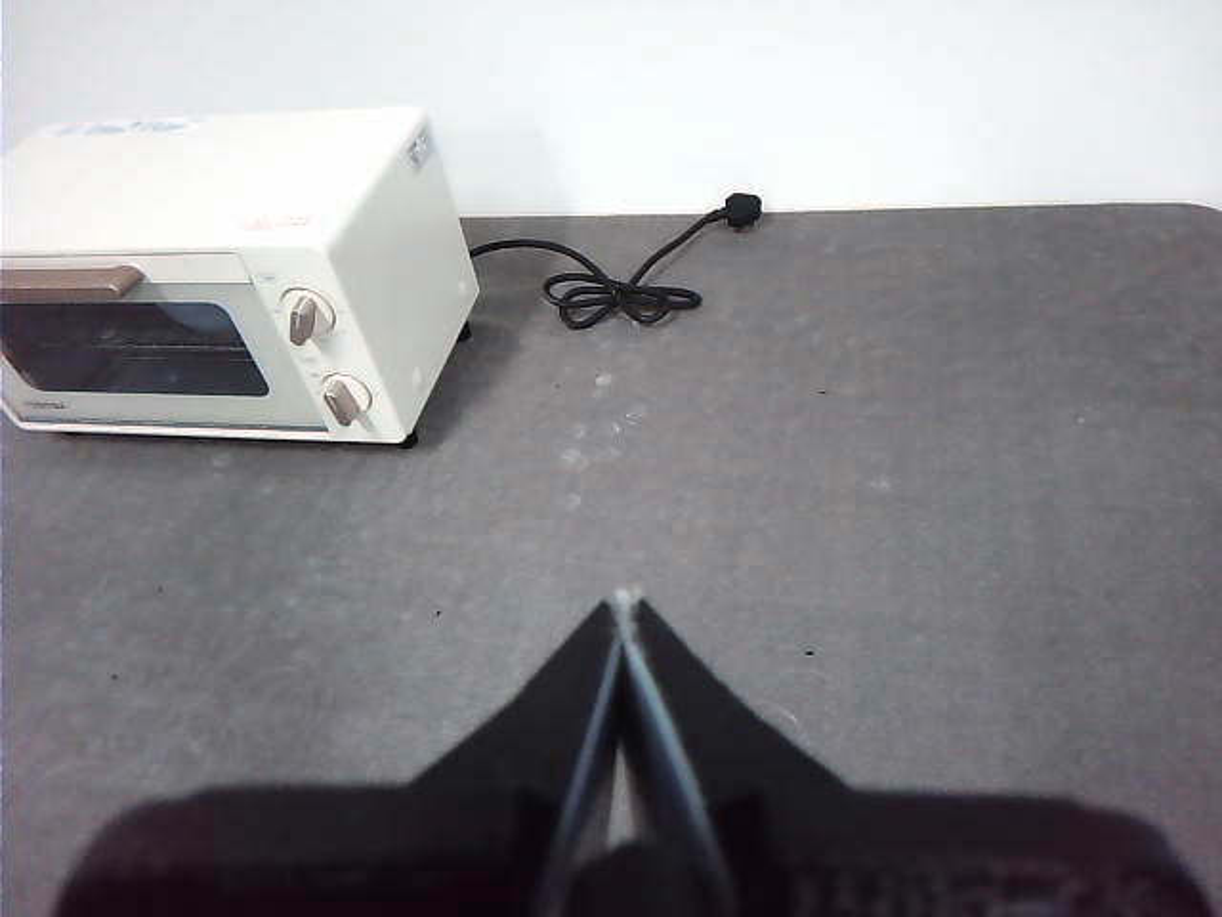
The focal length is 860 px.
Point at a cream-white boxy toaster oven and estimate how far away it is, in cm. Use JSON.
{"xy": [235, 276], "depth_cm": 56.7}
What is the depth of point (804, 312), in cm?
77.0
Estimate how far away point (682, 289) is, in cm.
79.7
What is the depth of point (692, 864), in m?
0.08
